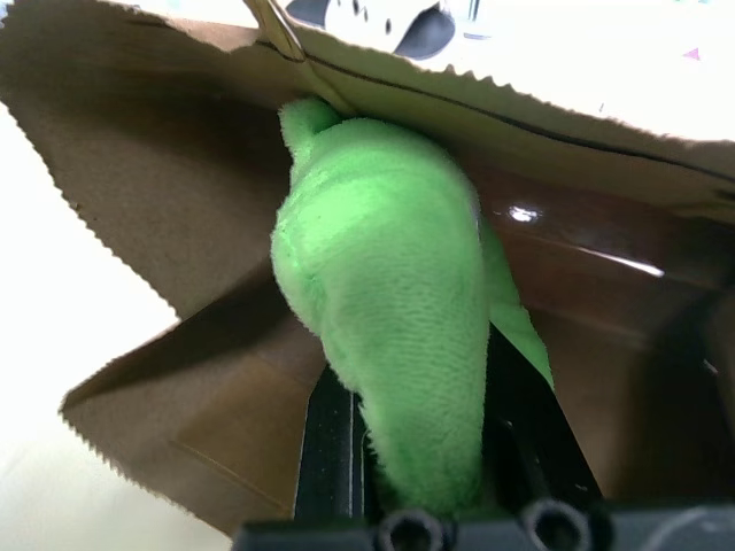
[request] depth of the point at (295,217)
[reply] 61 mm
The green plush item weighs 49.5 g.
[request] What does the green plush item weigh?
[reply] 49.5 g
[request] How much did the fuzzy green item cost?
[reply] I can't tell its price from the photo.
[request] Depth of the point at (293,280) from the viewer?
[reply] 59 mm
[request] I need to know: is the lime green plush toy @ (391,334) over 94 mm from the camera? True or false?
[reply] False
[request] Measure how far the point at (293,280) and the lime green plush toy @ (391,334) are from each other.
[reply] 15 mm
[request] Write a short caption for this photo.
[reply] A gripper holds a fuzzy green plush item over an open brown paper bag.
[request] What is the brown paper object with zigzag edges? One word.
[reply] Bag
